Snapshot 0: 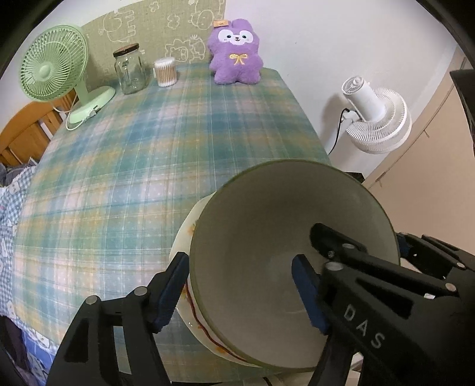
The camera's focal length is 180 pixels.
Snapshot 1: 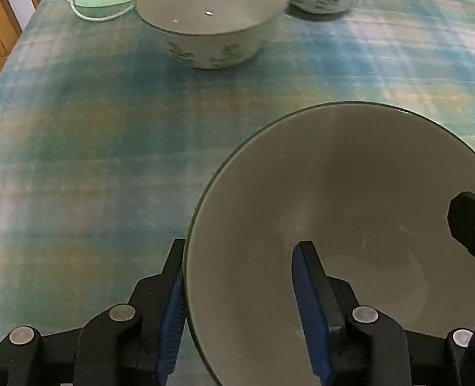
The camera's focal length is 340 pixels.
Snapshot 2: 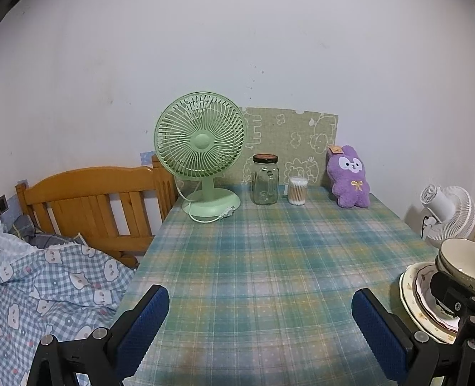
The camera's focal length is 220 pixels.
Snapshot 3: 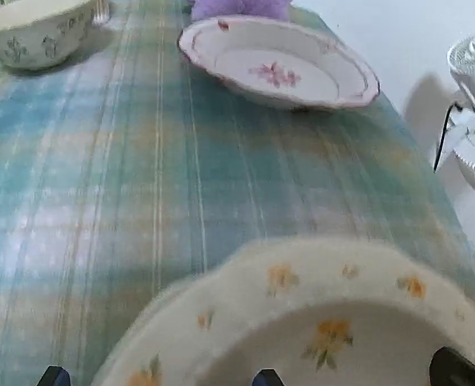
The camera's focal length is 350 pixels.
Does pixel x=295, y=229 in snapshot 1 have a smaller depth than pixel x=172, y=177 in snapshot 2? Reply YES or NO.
YES
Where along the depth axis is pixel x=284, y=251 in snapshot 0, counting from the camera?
127 mm
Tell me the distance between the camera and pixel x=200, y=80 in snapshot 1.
286 mm
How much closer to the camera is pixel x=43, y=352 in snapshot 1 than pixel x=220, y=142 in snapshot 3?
170 mm
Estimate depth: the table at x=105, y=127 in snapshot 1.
261 mm
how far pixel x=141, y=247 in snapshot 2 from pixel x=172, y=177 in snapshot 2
347 mm
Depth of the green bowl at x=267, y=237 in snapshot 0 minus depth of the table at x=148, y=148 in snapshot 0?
-151 mm
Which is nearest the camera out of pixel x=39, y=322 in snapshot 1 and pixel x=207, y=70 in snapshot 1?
Pixel x=39, y=322 in snapshot 1
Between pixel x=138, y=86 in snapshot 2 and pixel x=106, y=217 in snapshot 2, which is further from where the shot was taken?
Pixel x=106, y=217 in snapshot 2
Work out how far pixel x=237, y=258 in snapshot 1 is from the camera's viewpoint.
123 mm
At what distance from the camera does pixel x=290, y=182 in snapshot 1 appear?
134 mm
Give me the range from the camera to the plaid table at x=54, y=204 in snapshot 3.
185 mm
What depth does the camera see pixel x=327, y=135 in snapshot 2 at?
697 mm
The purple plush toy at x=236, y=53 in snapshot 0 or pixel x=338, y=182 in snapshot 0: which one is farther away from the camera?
The purple plush toy at x=236, y=53 in snapshot 0
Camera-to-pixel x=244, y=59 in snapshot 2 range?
613 mm
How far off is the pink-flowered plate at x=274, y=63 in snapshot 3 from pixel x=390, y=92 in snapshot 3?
443 mm
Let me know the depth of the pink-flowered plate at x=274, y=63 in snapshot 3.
325 mm
